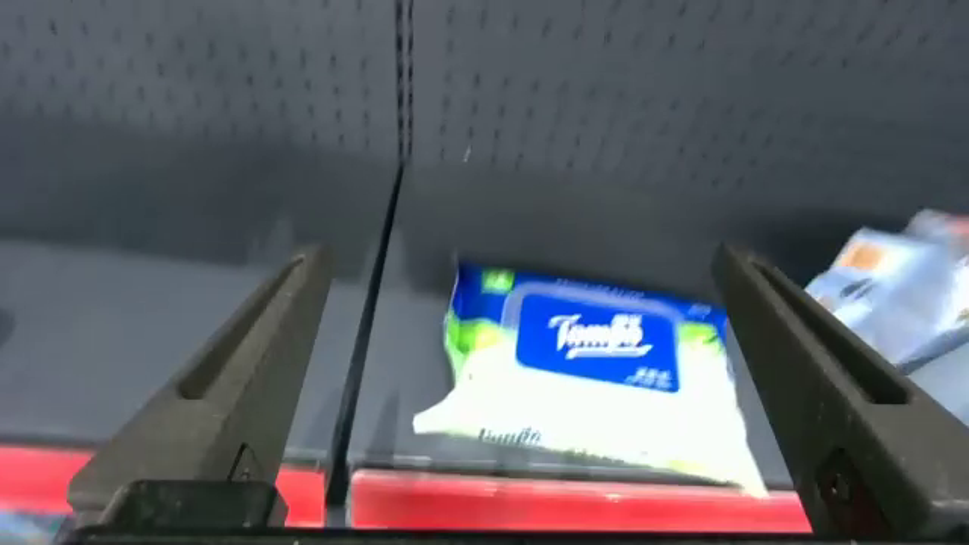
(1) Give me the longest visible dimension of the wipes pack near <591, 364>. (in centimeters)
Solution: 17.4
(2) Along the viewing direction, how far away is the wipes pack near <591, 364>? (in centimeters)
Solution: 28.5
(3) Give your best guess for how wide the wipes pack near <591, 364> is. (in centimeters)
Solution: 10.9
